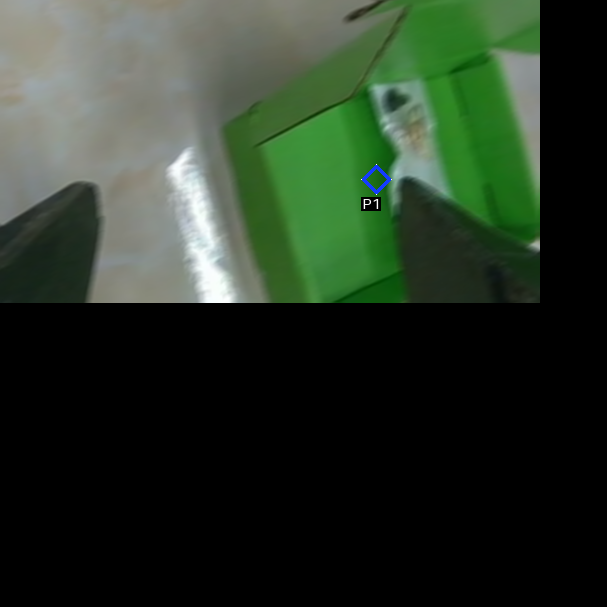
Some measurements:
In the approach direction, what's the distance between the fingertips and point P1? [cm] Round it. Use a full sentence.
The fingertips would draw even with point P1 after a forward move of 7 centimetres.
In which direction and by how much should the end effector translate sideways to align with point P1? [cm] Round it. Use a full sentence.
Taken left-right from the claw, point P1 is located 5 centimetres right.
